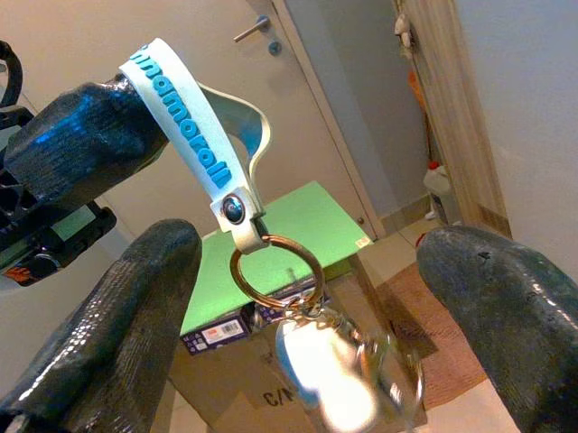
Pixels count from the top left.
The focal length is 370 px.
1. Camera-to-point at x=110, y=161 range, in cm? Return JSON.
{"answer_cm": 11.3}
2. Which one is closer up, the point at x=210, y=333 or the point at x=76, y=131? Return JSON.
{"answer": "point at x=76, y=131"}
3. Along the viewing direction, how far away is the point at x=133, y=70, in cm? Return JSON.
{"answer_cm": 10.5}
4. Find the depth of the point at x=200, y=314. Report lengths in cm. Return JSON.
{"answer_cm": 72.5}
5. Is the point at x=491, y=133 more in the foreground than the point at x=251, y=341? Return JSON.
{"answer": true}
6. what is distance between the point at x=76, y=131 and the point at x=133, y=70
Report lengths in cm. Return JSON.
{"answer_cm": 2.5}
